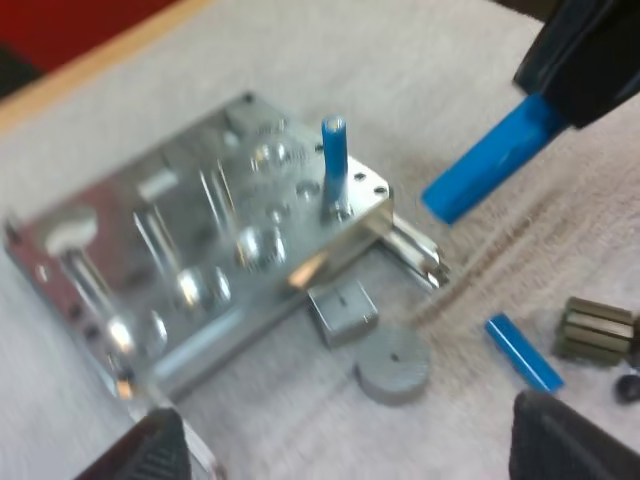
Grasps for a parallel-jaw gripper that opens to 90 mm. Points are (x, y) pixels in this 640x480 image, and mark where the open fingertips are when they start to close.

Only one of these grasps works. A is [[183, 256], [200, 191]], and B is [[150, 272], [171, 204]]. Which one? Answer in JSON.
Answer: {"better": "B", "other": "slips"}

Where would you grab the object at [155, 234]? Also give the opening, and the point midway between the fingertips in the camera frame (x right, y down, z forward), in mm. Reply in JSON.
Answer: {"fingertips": [[130, 248], [181, 225]], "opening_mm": 38, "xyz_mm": [-125, -10, 433]}

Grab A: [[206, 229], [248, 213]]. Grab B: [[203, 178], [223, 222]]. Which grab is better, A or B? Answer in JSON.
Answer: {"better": "B", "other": "misses"}

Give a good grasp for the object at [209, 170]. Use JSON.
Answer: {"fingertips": [[193, 180], [243, 214]]}

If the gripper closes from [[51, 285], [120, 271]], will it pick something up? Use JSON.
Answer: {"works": true}

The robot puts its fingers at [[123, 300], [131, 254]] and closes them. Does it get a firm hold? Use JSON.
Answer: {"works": false, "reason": "misses"}

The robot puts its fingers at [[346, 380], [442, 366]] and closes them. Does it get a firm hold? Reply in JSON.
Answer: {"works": true}

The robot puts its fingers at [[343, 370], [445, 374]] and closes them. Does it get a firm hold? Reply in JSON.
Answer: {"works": true}

